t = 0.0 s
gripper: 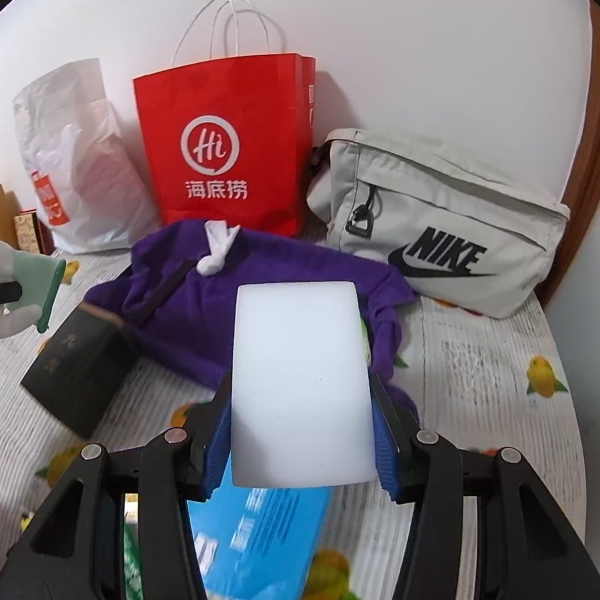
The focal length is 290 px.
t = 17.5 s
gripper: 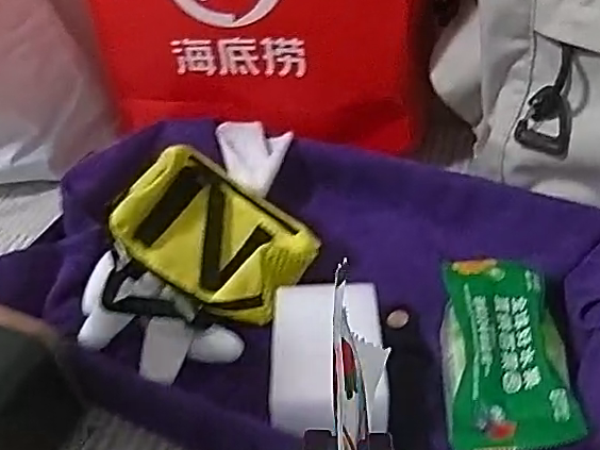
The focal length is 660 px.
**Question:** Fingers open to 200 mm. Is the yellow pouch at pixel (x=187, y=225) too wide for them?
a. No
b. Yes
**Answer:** a

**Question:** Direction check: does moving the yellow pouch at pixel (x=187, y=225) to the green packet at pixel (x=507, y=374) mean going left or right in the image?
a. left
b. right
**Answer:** b

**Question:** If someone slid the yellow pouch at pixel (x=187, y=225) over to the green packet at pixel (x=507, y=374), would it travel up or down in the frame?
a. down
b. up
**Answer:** a

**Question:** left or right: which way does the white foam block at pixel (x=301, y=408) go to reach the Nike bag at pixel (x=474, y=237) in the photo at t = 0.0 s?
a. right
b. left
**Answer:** a

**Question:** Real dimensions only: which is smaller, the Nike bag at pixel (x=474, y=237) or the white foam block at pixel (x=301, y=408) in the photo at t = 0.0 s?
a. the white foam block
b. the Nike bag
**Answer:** a

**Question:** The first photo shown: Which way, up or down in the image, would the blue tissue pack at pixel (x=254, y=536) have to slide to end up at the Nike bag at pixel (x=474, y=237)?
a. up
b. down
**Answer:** a

